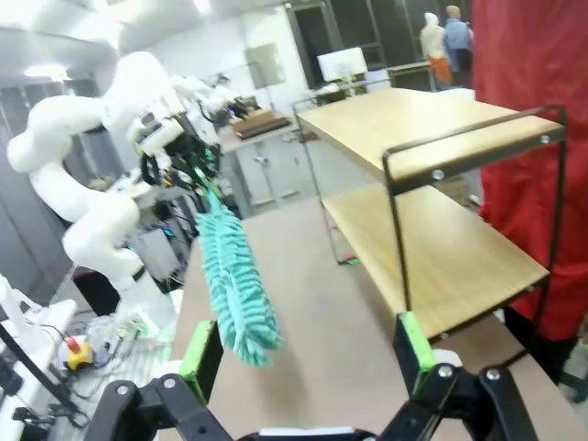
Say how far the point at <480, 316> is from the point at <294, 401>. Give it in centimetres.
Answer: 30.4 cm
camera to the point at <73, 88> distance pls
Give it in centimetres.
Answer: 390.6 cm
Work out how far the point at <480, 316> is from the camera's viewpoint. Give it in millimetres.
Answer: 314 mm
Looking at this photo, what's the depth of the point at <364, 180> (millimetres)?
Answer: 3296 mm
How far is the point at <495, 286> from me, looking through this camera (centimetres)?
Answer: 33.5 cm
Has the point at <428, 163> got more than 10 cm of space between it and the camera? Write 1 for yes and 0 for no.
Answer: 1
